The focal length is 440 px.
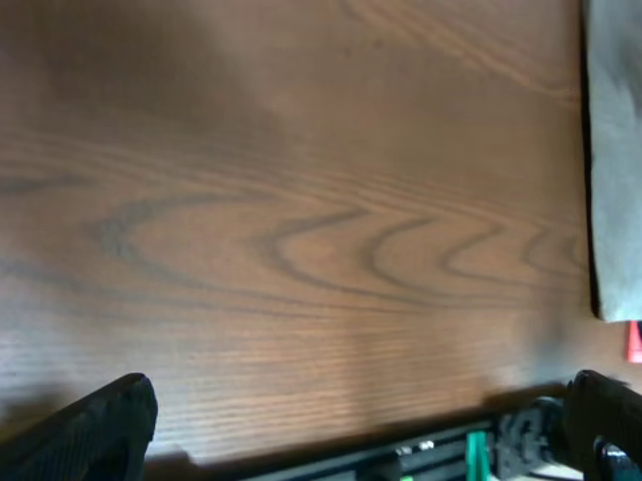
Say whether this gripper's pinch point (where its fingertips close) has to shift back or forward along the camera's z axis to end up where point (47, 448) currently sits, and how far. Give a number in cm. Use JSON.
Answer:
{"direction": "back", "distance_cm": 2.9}

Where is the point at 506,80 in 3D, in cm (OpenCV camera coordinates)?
(22.4, -19.4, 50.5)

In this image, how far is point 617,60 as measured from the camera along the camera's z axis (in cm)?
59.3

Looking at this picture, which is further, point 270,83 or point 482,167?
point 482,167

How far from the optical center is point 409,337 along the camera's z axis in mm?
416

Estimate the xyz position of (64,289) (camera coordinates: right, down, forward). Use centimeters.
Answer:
(-15.9, 3.1, 28.5)

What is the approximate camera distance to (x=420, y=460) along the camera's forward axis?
0.388 meters

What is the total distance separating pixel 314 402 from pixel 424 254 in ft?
0.578

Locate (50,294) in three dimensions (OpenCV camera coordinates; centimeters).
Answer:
(-16.6, 3.3, 28.2)

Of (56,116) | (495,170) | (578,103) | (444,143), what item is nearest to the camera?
(56,116)

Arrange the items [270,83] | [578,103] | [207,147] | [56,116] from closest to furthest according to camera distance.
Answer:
[56,116], [207,147], [270,83], [578,103]

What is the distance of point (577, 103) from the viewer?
0.579 meters

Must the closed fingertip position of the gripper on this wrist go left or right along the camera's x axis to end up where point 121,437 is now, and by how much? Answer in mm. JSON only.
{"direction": "left", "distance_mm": 46}

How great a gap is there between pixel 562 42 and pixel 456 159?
0.940 feet

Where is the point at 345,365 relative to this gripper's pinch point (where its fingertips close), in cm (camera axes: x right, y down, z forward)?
(1.4, 7.5, 28.5)

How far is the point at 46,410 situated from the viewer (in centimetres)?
27.8

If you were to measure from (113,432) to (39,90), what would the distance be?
275mm

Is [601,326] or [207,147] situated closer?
[207,147]

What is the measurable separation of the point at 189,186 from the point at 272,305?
11.0cm

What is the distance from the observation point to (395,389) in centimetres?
40.4

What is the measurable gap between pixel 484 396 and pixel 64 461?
47.0 cm

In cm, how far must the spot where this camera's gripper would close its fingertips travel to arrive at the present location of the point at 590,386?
4.8

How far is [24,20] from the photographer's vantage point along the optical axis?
0.283 metres

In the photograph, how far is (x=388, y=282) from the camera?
16.02 inches

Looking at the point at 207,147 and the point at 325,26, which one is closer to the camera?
the point at 207,147

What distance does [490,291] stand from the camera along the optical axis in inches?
18.66

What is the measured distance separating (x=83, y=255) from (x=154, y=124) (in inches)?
3.95
